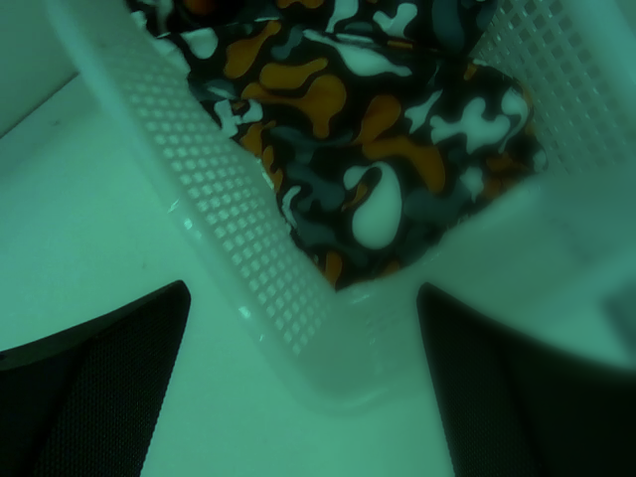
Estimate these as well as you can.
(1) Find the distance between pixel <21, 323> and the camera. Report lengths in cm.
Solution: 38.5 cm.
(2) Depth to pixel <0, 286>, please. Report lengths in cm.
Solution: 38.2 cm.
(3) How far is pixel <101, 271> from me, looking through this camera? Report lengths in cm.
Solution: 36.4 cm.
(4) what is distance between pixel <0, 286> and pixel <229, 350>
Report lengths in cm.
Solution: 24.1 cm.
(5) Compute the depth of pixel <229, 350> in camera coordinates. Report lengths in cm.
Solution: 35.9 cm.
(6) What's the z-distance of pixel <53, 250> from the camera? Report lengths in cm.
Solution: 36.7 cm.
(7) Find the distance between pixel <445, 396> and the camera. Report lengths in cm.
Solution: 11.6 cm.
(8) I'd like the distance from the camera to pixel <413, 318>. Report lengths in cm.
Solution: 26.5 cm.
